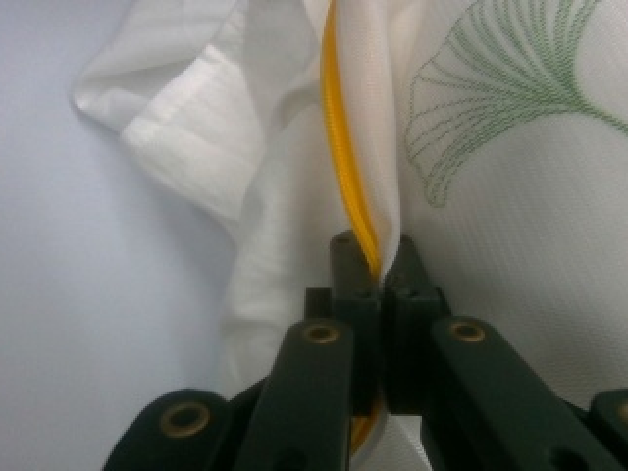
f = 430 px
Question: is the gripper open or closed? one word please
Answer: closed

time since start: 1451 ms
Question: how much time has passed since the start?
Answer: 1451 ms

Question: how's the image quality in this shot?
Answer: a bit soft and hazy

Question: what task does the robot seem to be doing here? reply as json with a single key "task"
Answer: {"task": "handling a piece of white fabric by its yellow-trimmed edge"}

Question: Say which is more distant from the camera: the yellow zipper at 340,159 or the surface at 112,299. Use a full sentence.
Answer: Of the yellow zipper at 340,159 and the surface at 112,299, the more distant from the viewpoint is the surface at 112,299.

